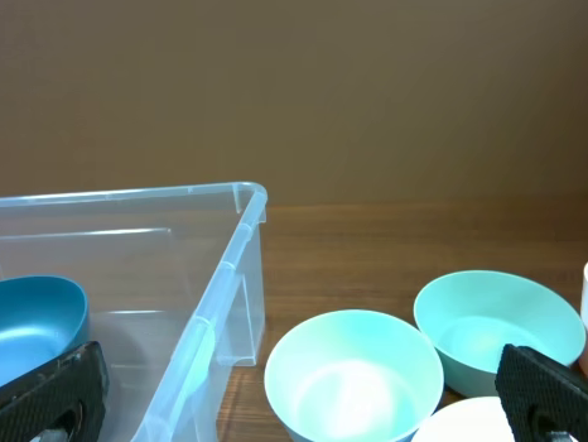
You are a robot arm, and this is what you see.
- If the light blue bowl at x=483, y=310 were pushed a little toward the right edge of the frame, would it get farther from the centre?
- Yes.
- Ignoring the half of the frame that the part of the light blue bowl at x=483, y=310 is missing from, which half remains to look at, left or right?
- Right.
